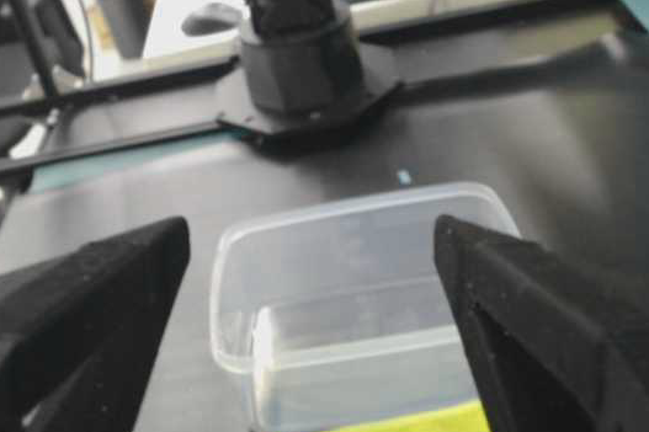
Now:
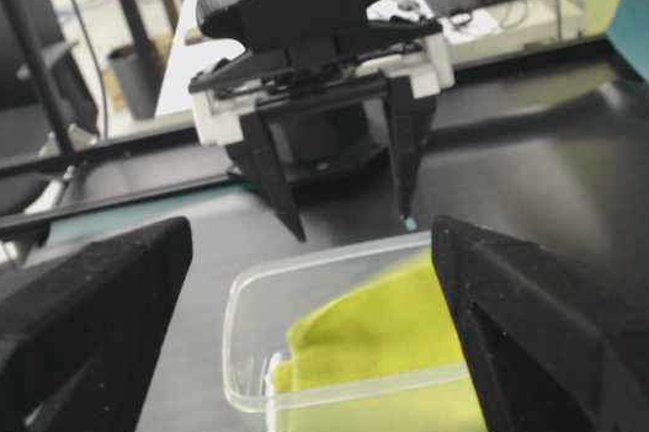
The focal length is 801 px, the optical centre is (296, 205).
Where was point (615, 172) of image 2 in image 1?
[615, 127]
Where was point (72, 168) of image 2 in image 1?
[56, 111]
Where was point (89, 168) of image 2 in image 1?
[74, 111]
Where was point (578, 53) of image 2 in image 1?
[579, 2]
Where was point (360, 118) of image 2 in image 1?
[355, 66]
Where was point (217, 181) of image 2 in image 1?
[206, 129]
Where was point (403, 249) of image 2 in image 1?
[395, 205]
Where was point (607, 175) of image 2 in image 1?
[608, 130]
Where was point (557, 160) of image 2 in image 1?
[556, 113]
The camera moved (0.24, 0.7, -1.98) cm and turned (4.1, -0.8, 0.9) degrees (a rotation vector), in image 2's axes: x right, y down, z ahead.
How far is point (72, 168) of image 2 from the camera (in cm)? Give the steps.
Same point in image 1: (56, 111)
Lens distortion: small
With the camera's turn undone = (56, 111) rotated by (-4.1, 0.8, -0.9) degrees = (68, 173)
Shift in y = 173 - 168 = 5 px, too small to triangulate
Depth ≈ 97.0 cm
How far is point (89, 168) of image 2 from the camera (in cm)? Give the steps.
Same point in image 1: (74, 111)
Lens distortion: small
With the camera's turn undone = (74, 111) rotated by (-4.1, 0.8, -0.9) degrees = (86, 172)
Shift in y = 172 - 168 = 4 px, too small to triangulate
Depth ≈ 95.2 cm
